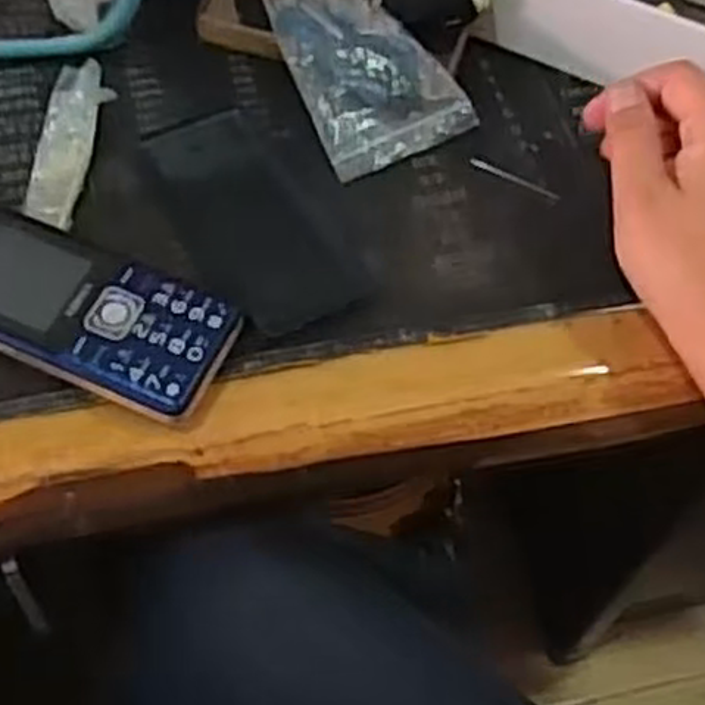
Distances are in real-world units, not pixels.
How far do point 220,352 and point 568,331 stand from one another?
0.15 meters

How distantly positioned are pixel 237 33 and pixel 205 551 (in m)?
0.25

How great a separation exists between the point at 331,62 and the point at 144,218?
0.12 m

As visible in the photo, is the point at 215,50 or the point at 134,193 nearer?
the point at 134,193

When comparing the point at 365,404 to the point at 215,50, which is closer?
the point at 365,404

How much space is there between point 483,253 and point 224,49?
171 millimetres

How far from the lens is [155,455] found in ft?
1.34

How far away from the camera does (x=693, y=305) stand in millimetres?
415

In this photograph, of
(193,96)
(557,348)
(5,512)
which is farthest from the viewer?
(193,96)

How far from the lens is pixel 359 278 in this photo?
45.1cm

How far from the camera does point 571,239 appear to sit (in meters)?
0.47

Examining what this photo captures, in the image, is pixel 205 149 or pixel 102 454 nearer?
pixel 102 454

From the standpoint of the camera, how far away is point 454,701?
43.7 centimetres

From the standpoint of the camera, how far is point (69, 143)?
47.7cm

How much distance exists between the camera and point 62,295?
41.6cm

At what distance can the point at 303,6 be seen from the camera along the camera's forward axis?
0.51 metres

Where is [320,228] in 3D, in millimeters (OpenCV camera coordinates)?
(-15, -55, 464)

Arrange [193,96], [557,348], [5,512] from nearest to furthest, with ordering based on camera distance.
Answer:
[5,512]
[557,348]
[193,96]

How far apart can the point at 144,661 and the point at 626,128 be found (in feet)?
1.01

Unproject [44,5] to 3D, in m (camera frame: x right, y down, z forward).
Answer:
(-0.163, -0.184, 0.551)

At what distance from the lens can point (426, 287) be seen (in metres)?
0.45

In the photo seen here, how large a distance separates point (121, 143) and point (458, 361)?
0.19 metres

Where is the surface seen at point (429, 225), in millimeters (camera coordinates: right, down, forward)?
(34, -57, 471)
